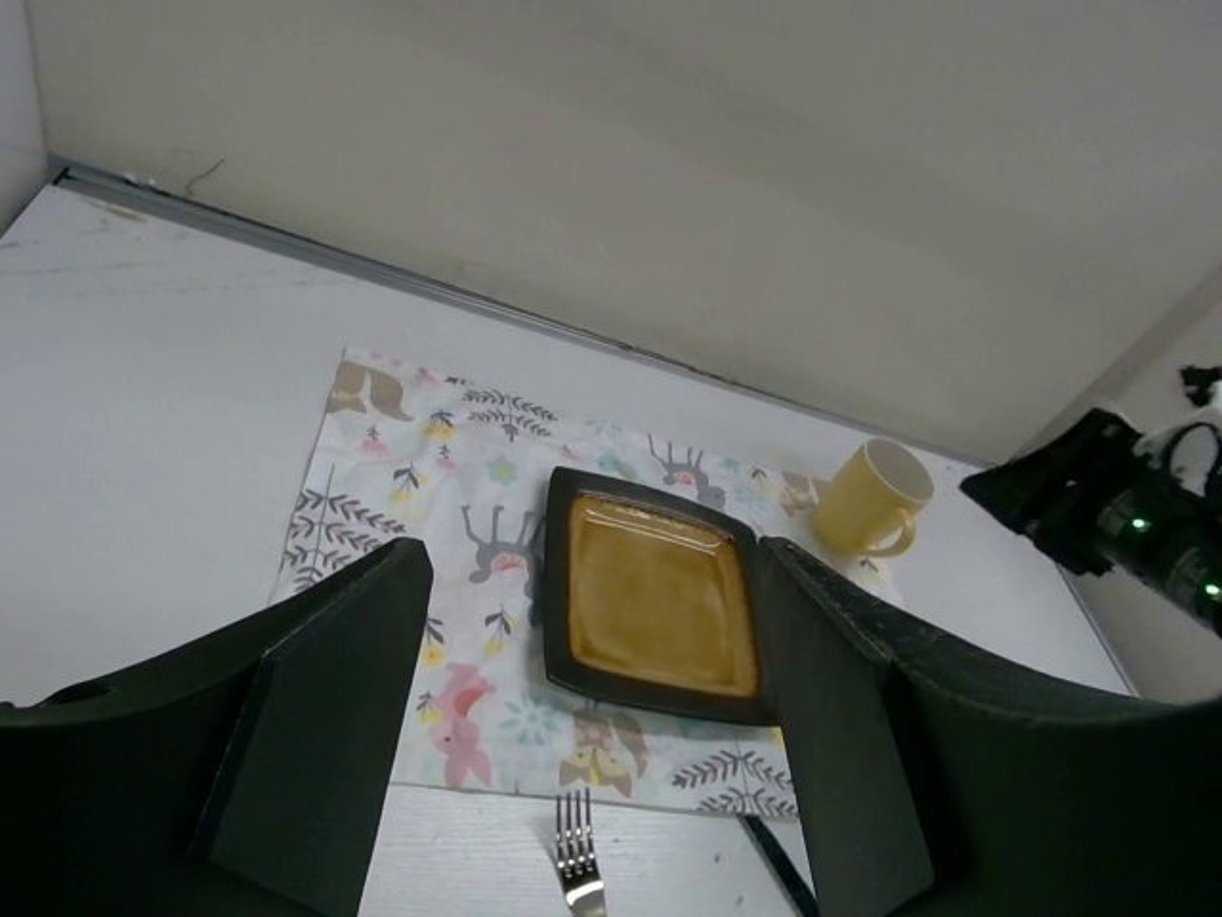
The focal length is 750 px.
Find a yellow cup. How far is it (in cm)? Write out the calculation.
Pixel: (875, 495)
Edge pixels: (852, 553), (897, 446)
Size in pixels = √((897 − 852)² + (553 − 446)²) = 116 px
Physical size ≈ 11.2 cm
Depth = focal length × physical size / size in pixels = 750 × 11.2 / 116 = 72.4 cm
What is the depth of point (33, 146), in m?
0.59
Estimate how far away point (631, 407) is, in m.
0.74
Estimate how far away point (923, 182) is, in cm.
73.0
